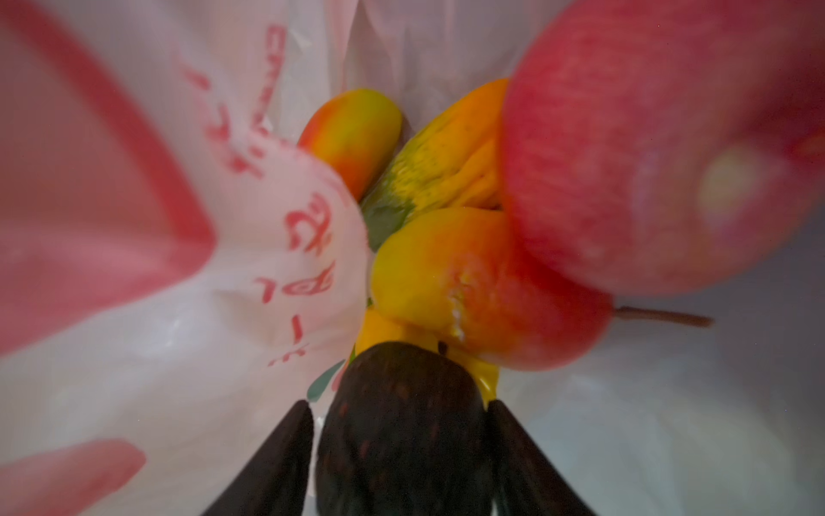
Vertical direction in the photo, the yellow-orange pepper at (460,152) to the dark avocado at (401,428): down.
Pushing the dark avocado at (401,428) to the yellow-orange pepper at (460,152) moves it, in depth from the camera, farther
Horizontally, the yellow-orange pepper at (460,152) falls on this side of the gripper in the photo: right
